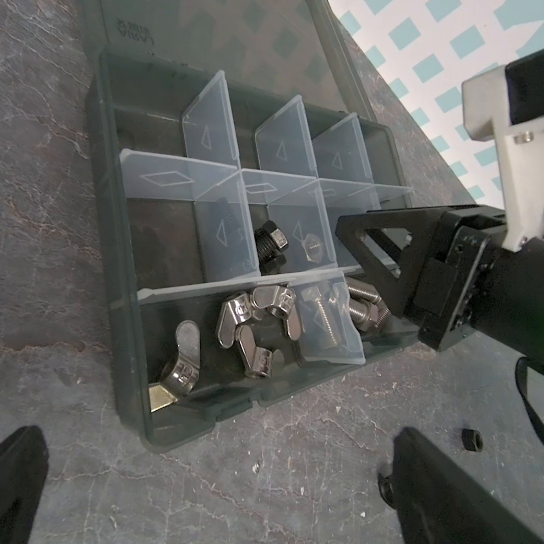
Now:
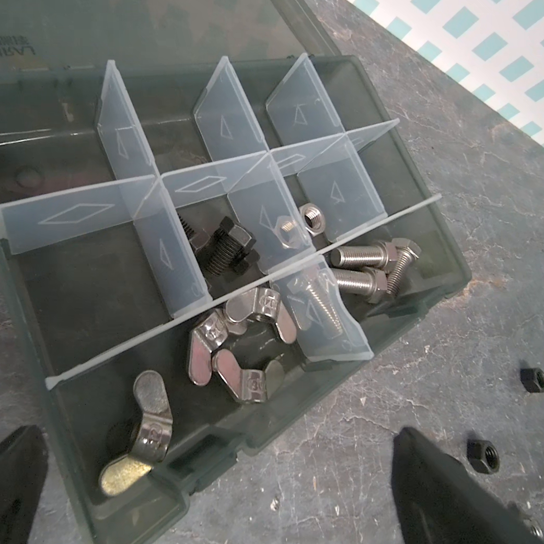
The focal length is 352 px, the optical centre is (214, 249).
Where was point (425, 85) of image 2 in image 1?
[432, 170]
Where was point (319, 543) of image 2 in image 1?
[284, 512]
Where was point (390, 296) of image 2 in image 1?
[376, 329]
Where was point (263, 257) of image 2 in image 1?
[288, 263]
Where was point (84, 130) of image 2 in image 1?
[171, 117]
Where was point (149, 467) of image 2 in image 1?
[175, 398]
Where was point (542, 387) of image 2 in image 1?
[478, 448]
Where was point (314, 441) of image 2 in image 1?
[295, 428]
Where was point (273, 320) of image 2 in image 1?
[285, 316]
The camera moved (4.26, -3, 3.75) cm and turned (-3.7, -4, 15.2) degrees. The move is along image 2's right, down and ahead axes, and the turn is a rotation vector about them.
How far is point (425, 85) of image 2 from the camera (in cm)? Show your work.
Same point in image 1: (432, 170)
Lens distortion: small, but non-square pixels can throw off triangulation
Depth ≈ 44.5 cm
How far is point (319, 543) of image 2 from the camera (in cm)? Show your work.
Same point in image 1: (284, 512)
Lens distortion: small, but non-square pixels can throw off triangulation
Depth ≈ 20.7 cm
